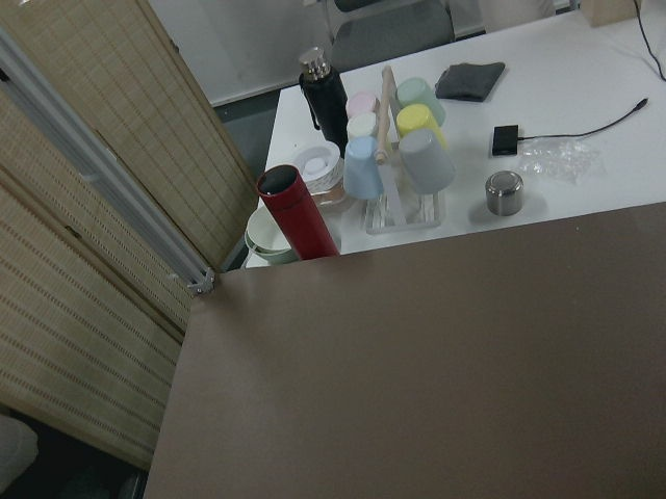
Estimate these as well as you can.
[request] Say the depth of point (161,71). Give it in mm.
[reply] 1221 mm
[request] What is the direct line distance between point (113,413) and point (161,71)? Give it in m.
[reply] 0.831 m
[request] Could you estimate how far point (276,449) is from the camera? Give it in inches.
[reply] 22.3 in
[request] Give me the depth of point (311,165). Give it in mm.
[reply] 868 mm
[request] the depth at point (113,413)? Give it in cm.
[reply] 107.4 cm
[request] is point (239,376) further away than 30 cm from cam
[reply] Yes
